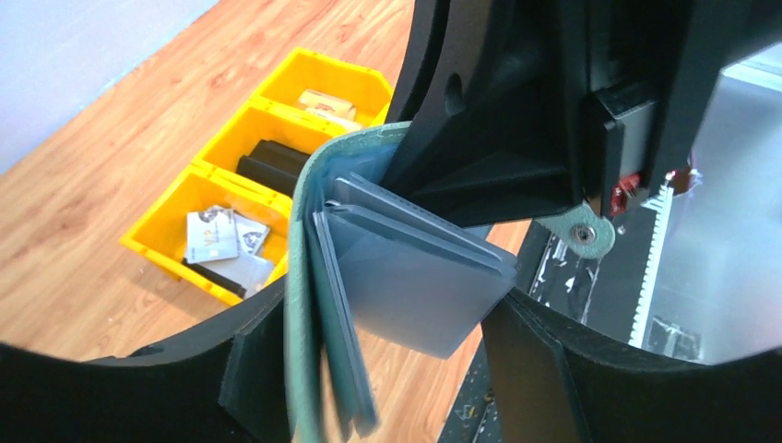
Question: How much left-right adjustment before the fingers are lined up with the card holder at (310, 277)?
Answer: Something like 2.1cm left.

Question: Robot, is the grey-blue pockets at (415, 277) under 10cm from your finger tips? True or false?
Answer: True

